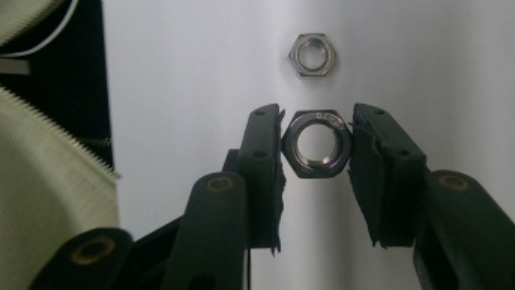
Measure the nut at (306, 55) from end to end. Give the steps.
Physical size ≈ 2.2 cm
Edges: (289, 55), (335, 55)
Size in pixels = 335 - 289 = 46 px
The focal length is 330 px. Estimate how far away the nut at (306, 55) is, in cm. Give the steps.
Distance from the camera = focal length · physical size / size in pixels = 330 · 2.2 / 46 = 15.8 cm
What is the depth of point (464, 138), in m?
0.17
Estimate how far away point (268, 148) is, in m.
0.08
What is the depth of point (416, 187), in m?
0.07
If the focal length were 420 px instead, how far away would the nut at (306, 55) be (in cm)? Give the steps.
Distance from the camera = focal length · physical size / size in pixels = 420 · 2.2 / 46 = 20.1 cm
